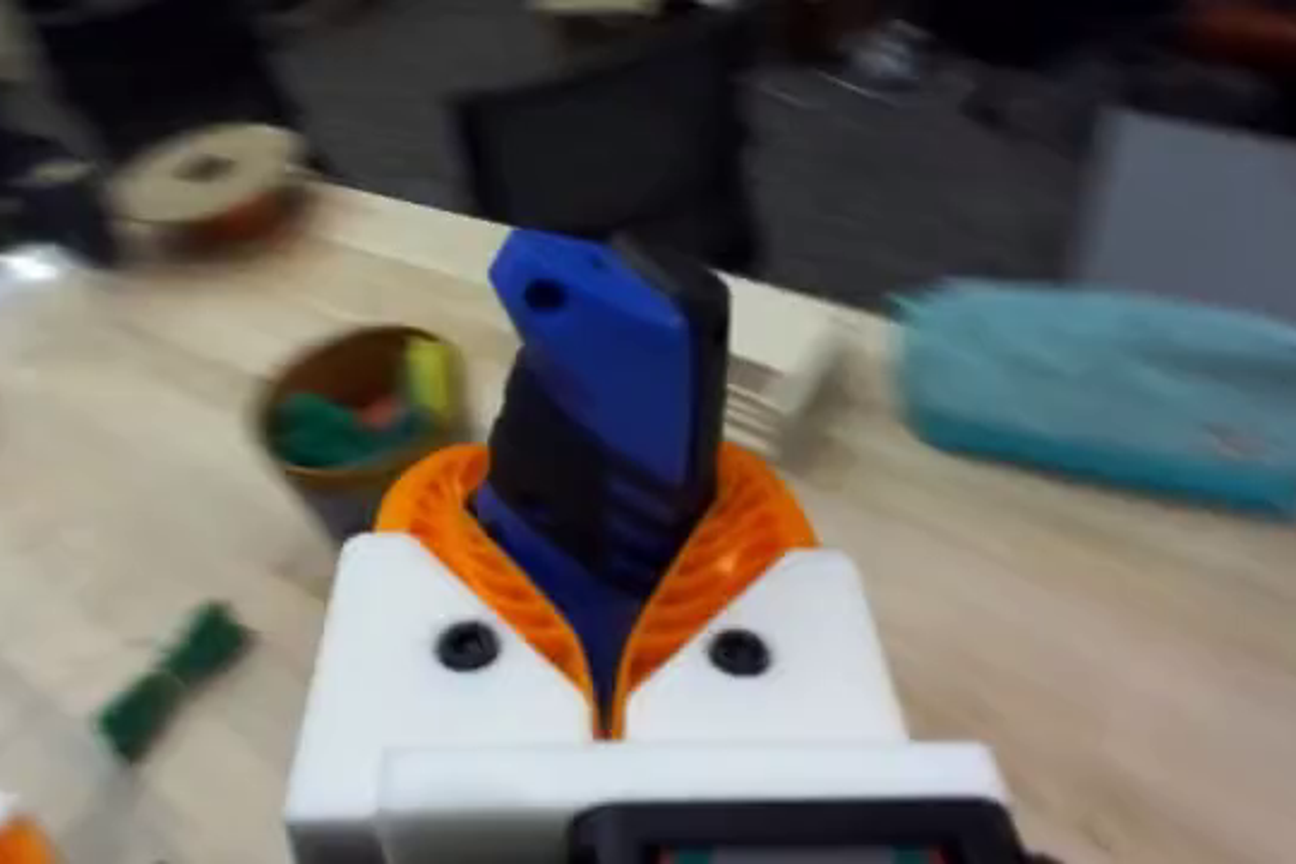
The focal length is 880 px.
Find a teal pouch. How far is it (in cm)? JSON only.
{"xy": [1136, 392], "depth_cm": 49.9}
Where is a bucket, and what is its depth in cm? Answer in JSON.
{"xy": [346, 370], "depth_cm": 60.6}
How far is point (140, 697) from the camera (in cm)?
51.2
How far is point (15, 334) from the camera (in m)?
0.893
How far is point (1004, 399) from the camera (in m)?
0.532
